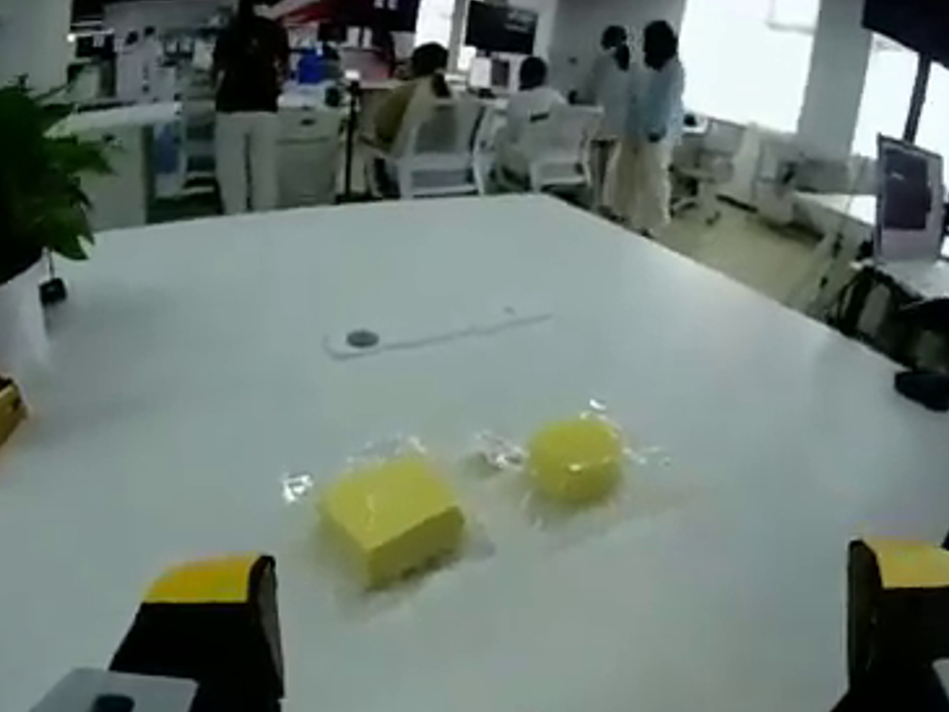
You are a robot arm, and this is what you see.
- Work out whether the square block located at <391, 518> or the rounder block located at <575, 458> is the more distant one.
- the rounder block
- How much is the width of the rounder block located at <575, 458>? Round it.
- 8 cm
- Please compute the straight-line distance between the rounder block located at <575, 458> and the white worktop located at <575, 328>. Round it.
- 32 cm
